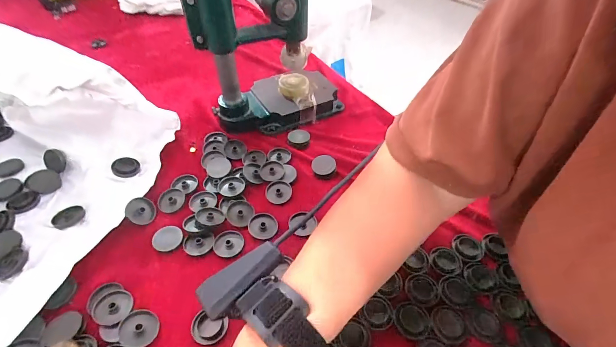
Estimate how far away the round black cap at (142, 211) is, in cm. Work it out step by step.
Edges: (124, 211), (156, 211)
Physical span ~ 3.8 cm
Span in the image = 156 - 124 = 32 px
Focal length ~ 320 px
Depth = focal length * physical span / span in the image = 320 * 3.8 / 32 = 38.0 cm
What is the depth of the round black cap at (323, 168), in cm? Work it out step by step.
Edges: (311, 167), (336, 167)
Physical span ~ 3.5 cm
Span in the image = 336 - 311 = 25 px
Depth = focal length * physical span / span in the image = 320 * 3.5 / 25 = 44.8 cm
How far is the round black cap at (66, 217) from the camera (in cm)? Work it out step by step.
Edges: (51, 224), (85, 210)
Physical span ~ 4.3 cm
Span in the image = sqrt((85 - 51)**2 + (224 - 210)**2) = 37 px
Depth = focal length * physical span / span in the image = 320 * 4.3 / 37 = 37.2 cm
